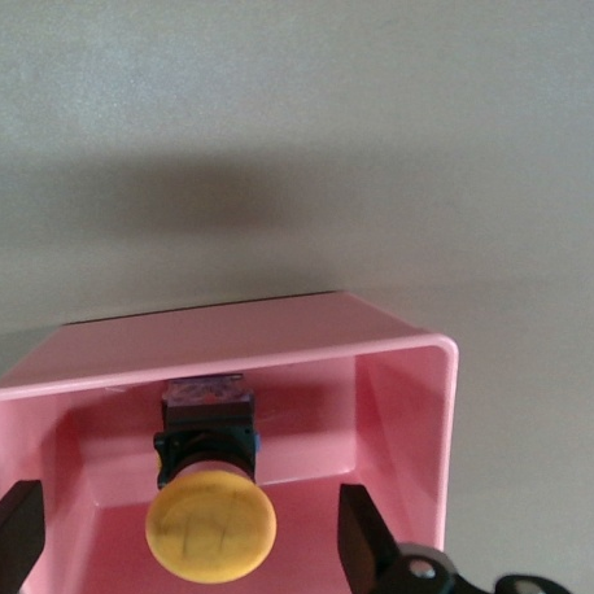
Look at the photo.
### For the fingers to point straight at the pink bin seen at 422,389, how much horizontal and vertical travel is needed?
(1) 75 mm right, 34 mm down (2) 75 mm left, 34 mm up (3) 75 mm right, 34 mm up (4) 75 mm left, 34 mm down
3

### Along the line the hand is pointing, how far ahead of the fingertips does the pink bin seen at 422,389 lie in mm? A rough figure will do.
6 mm

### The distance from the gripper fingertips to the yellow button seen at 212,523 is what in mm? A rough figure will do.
19 mm

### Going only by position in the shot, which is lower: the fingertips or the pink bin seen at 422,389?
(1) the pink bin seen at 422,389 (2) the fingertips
2

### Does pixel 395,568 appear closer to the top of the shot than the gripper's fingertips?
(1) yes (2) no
2

